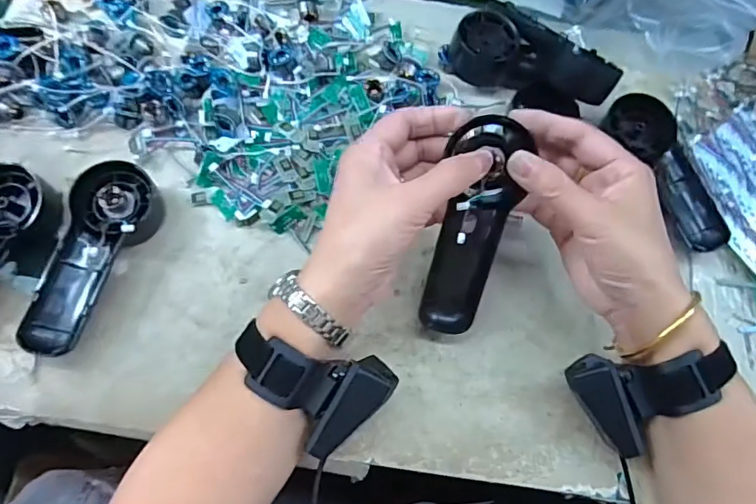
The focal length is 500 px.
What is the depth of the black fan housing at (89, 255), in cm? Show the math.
Edges: (141, 168), (17, 342)
Actual size ≈ 16.0 cm
Apparent size = √((141 − 17)² + (342 − 168)²) = 214 px
Depth = focal length × actual size ÷ apparent size = 500 × 16.0 ÷ 214 = 37.4 cm
